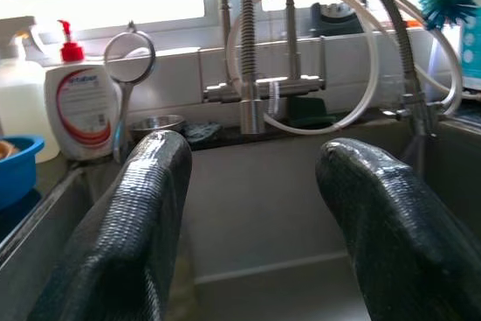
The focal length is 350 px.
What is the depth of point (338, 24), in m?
0.62
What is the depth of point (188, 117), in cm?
56.8
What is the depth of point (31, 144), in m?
0.43
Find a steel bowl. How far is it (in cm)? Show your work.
Position in the image: (174, 123)
Edge pixels: (131, 131), (184, 119)
Size in pixels = √((184 - 131)² + (131 - 119)²) = 54 px
Real size ≈ 8.2 cm
Distance from the camera = focal length × real size / size in pixels = 350 × 8.2 / 54 = 53.1 cm
